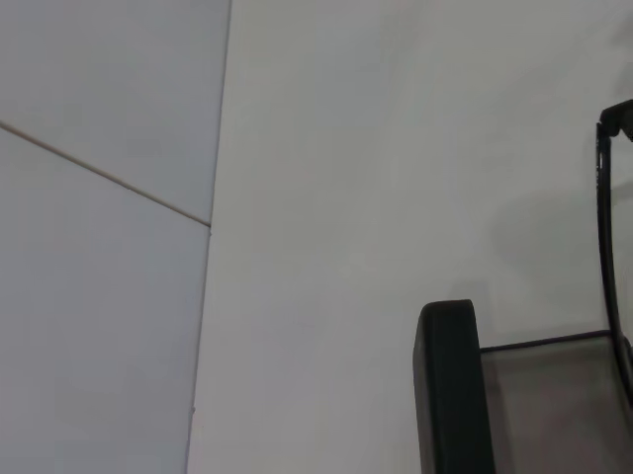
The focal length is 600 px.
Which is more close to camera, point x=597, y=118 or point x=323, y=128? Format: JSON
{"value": "point x=597, y=118"}

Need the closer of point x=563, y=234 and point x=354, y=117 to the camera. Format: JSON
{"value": "point x=563, y=234"}

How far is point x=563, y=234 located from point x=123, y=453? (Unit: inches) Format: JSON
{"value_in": 10.6}

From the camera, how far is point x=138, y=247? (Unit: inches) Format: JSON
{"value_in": 16.0}

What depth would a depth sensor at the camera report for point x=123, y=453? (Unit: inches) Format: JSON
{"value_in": 13.9}

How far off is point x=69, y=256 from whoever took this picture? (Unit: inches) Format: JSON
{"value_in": 14.4}

